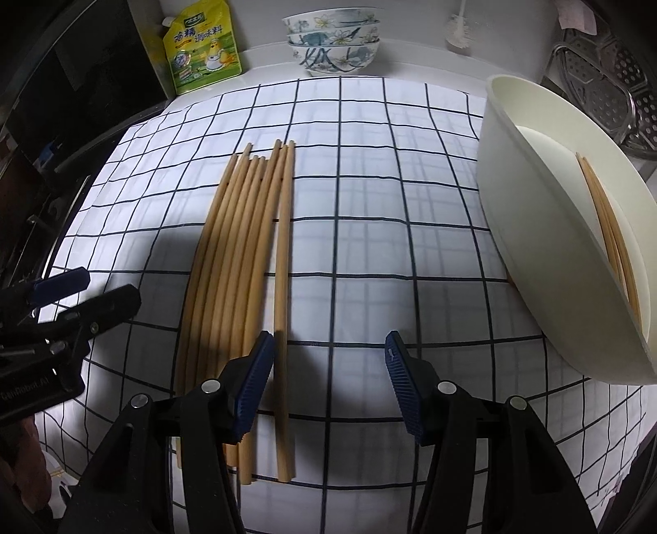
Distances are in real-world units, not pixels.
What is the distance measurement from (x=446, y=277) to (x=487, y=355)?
5.3cm

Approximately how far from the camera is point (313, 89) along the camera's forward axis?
0.715ft

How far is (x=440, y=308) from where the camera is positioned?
0.134 meters

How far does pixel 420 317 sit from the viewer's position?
133 mm

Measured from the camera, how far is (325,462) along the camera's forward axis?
0.342 feet

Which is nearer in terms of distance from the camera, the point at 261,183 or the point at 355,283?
the point at 355,283

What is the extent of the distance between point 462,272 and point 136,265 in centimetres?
23.6

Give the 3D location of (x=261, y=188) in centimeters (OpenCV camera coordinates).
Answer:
(-4.9, -6.6, 17.0)

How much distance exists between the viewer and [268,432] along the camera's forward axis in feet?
0.366

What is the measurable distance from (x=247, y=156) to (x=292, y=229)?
0.307 feet

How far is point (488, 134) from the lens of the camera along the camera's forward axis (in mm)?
116

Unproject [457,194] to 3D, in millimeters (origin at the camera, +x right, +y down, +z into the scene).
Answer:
(96, -65, 166)

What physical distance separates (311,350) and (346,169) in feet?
0.434

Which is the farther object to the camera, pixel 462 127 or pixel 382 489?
pixel 462 127

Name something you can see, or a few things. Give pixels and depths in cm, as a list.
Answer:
- tub (534, 197): 8.3 cm
- chopsticks (234, 247): 15.4 cm
- outermost chopstick (283, 288): 14.1 cm

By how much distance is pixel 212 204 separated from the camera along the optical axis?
170 mm

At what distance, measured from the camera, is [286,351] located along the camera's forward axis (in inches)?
5.06

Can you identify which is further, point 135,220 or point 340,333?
point 135,220
